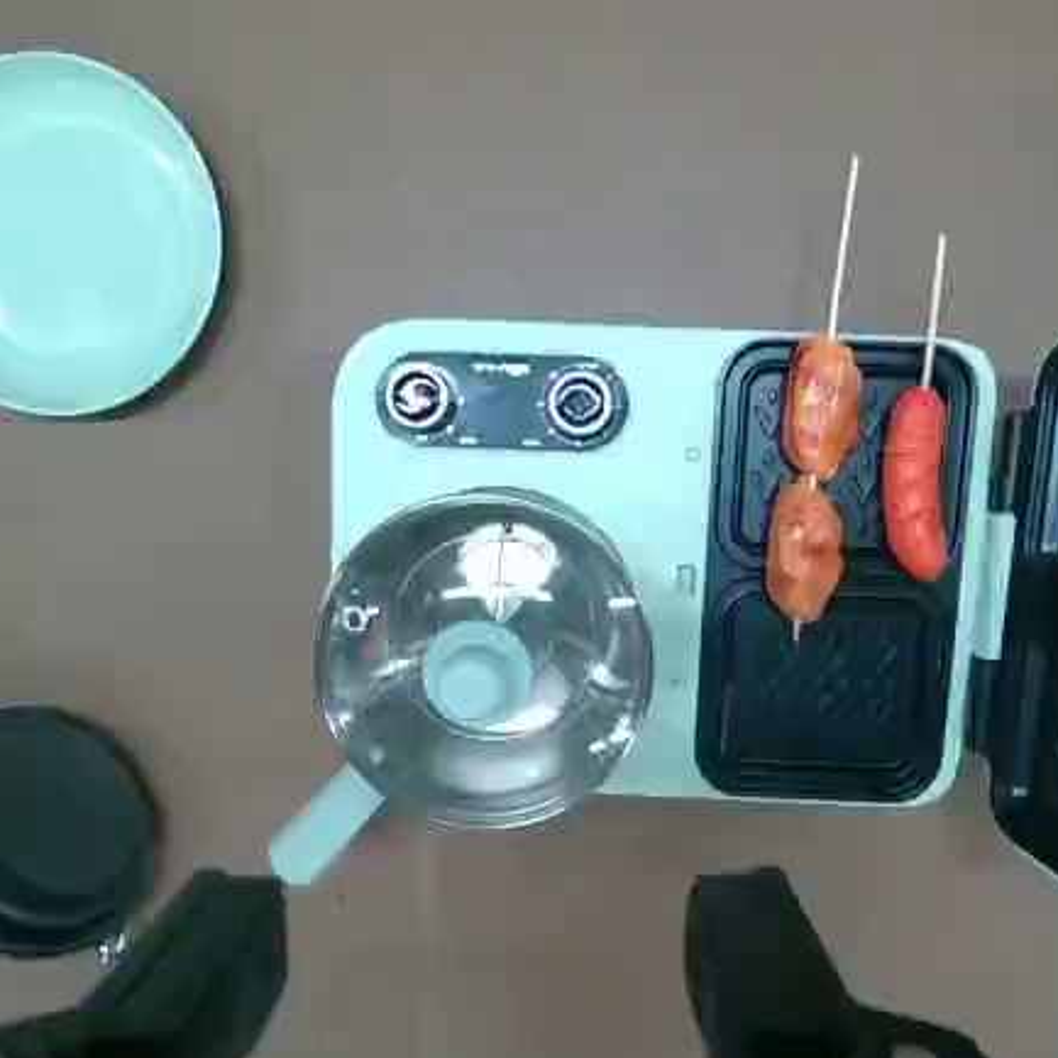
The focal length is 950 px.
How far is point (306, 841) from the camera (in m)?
0.480
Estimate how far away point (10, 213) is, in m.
0.551
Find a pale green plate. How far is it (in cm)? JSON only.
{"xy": [47, 204], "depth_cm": 55.0}
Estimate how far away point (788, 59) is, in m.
0.527
